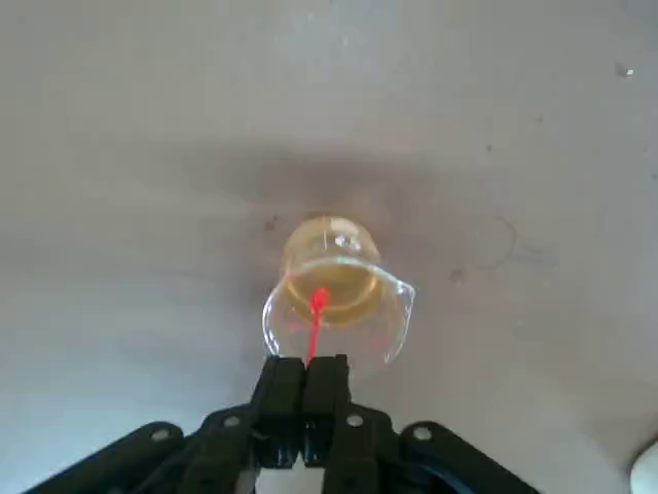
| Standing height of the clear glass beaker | 94mm. |
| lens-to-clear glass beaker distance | 269mm. |
